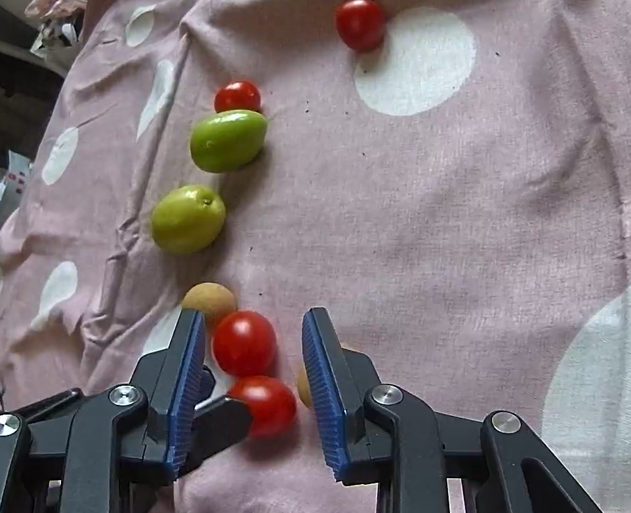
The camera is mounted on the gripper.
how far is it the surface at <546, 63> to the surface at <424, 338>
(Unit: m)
approx. 0.121 m
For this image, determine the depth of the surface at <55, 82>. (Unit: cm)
approx. 105.4 cm
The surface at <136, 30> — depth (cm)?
approx. 36.1 cm
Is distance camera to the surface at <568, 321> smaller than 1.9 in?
no
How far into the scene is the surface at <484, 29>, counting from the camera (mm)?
approx. 166 mm
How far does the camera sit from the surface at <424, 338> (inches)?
approx. 5.7 in
